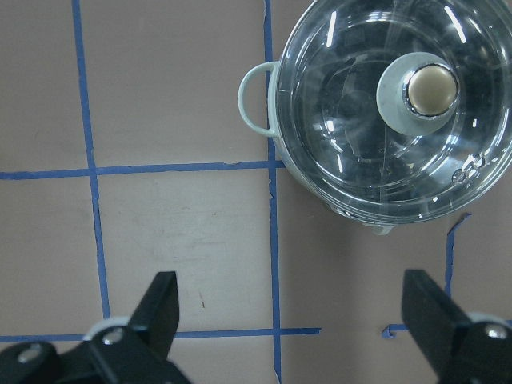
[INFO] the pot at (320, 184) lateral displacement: right: 3.9 cm
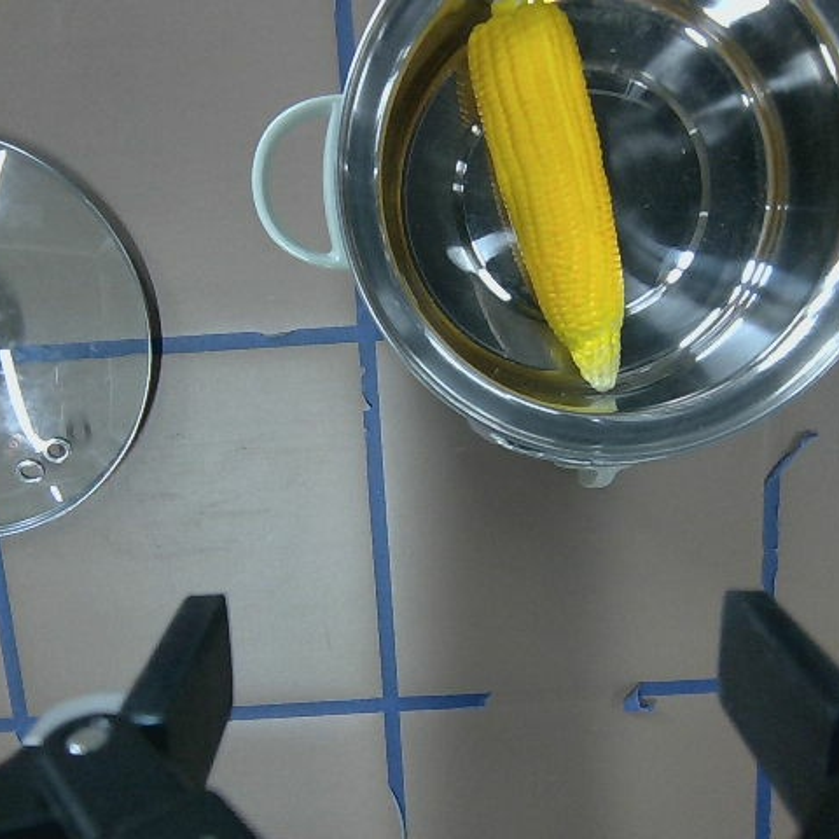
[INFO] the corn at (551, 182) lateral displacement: right: 4.5 cm
